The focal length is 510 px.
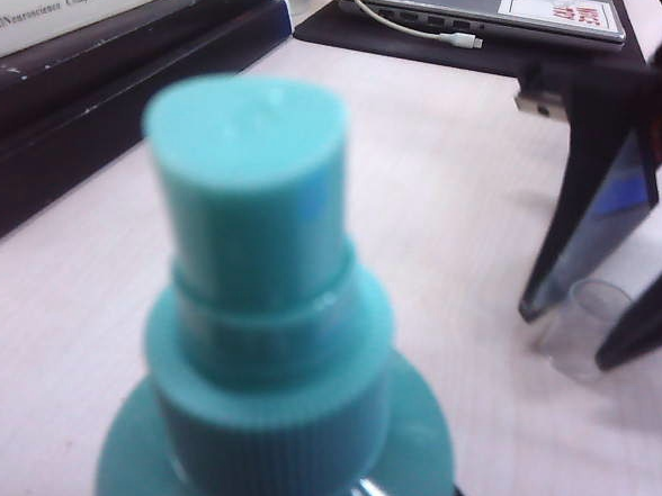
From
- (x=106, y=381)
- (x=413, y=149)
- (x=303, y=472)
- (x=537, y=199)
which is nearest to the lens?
(x=303, y=472)

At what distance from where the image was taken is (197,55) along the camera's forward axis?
0.305m

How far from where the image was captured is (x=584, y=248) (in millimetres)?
174

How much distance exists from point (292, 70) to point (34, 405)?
0.896 ft

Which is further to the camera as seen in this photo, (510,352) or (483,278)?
(483,278)

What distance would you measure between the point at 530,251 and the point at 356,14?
0.992 ft

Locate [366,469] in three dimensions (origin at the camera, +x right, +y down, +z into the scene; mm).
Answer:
(5, 31, 70)

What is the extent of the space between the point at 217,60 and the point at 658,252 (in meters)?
0.265

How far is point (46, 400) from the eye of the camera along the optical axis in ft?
0.498

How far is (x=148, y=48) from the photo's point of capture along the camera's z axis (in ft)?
0.909

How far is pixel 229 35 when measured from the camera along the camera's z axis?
13.01 inches

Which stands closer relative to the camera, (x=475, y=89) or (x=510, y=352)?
(x=510, y=352)

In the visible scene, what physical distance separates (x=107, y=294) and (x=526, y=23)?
0.363 metres

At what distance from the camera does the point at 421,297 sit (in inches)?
7.46

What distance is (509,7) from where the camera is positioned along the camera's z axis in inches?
16.36

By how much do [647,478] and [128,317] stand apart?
16.6 centimetres

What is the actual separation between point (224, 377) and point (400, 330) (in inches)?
4.70

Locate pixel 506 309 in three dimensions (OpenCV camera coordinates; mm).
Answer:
(64, 23, 186)

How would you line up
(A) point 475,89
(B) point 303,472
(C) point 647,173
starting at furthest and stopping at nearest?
1. (A) point 475,89
2. (C) point 647,173
3. (B) point 303,472

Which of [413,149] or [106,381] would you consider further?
[413,149]

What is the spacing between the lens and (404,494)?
68mm

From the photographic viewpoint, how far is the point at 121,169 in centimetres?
25.0

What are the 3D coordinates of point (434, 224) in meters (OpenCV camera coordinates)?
(0.046, -0.010, 0.225)
